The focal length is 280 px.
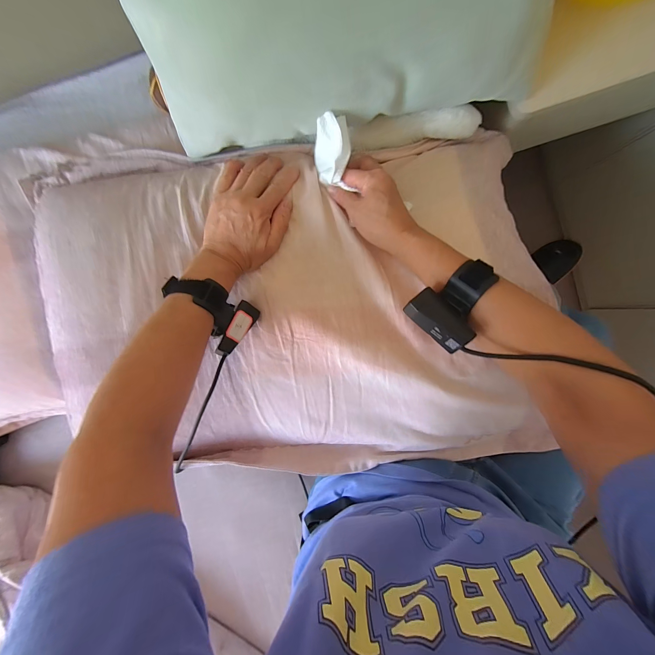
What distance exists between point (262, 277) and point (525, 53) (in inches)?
15.83

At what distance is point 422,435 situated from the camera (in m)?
0.367

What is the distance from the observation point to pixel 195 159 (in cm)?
38.9

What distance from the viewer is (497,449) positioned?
409 mm

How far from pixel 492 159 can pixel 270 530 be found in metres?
0.730

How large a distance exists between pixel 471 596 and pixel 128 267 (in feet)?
1.519

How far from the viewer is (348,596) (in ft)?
0.602

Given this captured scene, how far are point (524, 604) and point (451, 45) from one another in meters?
0.477

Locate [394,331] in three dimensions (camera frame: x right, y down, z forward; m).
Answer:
(0.086, 0.006, 0.359)

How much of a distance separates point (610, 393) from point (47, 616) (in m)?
0.369

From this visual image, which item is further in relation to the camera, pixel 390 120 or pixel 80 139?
pixel 80 139

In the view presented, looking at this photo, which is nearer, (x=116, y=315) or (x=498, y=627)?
(x=498, y=627)

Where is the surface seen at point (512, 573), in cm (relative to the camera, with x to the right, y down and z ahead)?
(13.0, 17.2, 19.5)

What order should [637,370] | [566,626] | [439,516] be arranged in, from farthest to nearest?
[637,370] → [439,516] → [566,626]

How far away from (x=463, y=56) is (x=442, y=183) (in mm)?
124

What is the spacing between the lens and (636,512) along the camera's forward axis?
17.3cm

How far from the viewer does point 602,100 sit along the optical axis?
690 millimetres

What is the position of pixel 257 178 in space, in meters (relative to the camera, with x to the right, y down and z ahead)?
(-0.086, -0.185, 0.344)

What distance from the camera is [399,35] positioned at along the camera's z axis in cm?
26.4

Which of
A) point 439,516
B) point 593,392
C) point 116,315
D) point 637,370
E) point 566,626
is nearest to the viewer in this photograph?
point 566,626

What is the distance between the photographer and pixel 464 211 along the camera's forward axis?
1.203ft

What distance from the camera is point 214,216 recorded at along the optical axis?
0.348 meters

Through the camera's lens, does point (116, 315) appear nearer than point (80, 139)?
Yes
